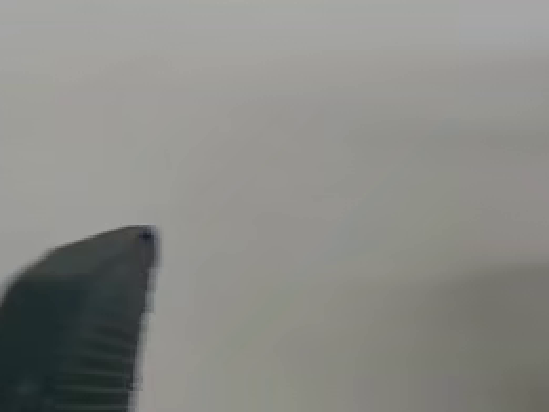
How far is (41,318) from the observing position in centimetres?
7.5

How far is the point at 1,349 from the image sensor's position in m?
0.071

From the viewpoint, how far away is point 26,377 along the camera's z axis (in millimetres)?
67

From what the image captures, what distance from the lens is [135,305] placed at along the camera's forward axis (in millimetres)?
92
